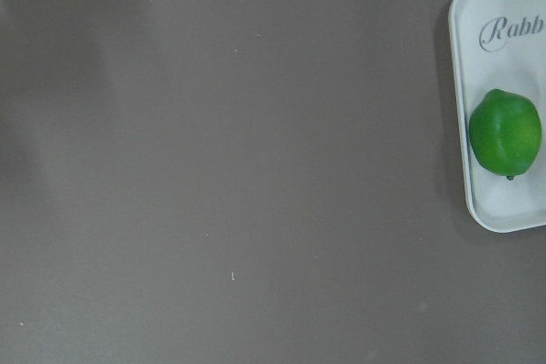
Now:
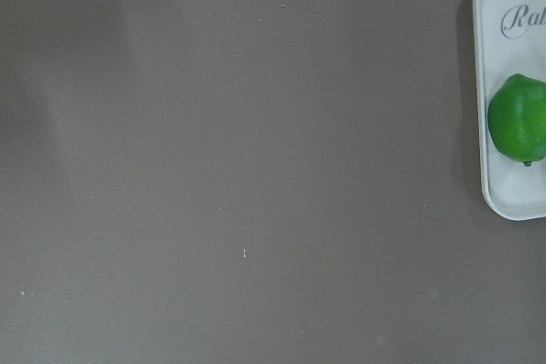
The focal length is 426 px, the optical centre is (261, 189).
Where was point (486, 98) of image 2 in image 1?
[467, 113]
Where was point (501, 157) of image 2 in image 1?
[484, 171]
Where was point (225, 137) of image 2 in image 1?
[208, 165]
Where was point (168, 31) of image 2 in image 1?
[146, 65]
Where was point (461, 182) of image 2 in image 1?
[445, 196]
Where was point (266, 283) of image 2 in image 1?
[255, 304]
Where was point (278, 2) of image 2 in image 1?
[254, 30]
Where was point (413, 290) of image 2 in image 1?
[402, 304]
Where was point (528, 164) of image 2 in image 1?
[510, 178]
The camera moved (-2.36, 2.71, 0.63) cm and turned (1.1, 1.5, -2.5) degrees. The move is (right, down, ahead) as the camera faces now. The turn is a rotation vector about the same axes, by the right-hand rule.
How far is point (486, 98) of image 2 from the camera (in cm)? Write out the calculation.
Match in image 1: (467, 113)
Lens distortion: small
Without the rotation = (467, 113) rotated by (-1.1, -1.5, 2.5) degrees = (456, 131)
Disparity in y = 131 - 98 = 33 px
Pixels from centre = 131 - 189 = -58 px
Depth = (focal length * move down - pixels from centre * move ahead) / disparity = (426 * 2.71 - (-58) * 0.63) / 33 = (1154.46 - (-36.54)) / 33 = 1191 / 33 = 36.1 cm
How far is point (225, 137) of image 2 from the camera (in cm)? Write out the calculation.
Match in image 1: (208, 165)
Lens distortion: small
Without the rotation = (208, 165) rotated by (-1.1, -1.5, 2.5) degrees = (198, 171)
Disparity in y = 171 - 137 = 34 px
Pixels from centre = 171 - 189 = -18 px
Depth = (focal length * move down - pixels from centre * move ahead) / disparity = (426 * 2.71 - (-18) * 0.63) / 34 = (1154.46 - (-11.34)) / 34 = 1165.8 / 34 = 34.3 cm
